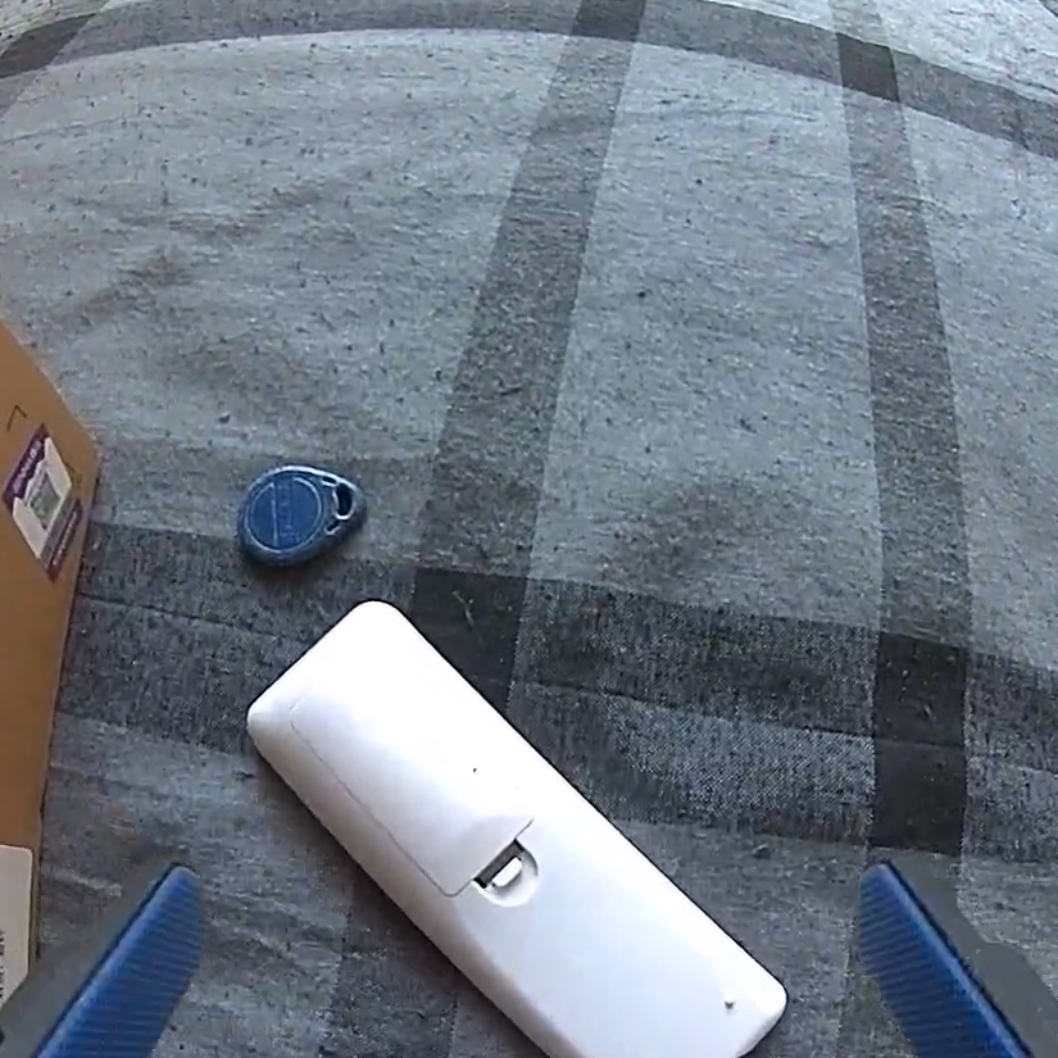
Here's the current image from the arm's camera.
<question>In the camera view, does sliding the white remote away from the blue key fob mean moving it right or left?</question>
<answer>Right.</answer>
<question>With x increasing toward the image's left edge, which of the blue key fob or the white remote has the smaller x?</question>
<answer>The white remote.</answer>
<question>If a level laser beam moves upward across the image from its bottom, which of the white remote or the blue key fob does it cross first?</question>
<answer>The white remote.</answer>
